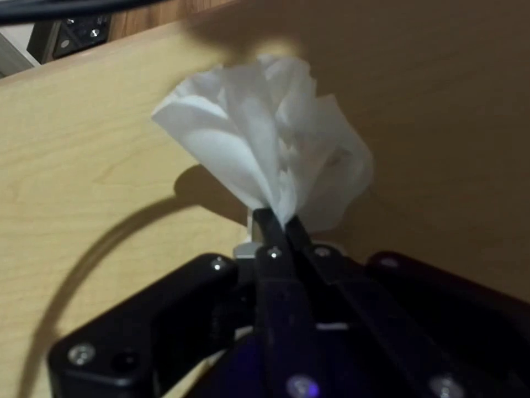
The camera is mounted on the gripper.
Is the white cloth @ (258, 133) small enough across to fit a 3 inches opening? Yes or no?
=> Yes.
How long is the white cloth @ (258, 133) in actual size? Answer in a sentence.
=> I'd guess 3.0 inches.
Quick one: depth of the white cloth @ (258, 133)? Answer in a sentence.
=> That's 6.0 inches.
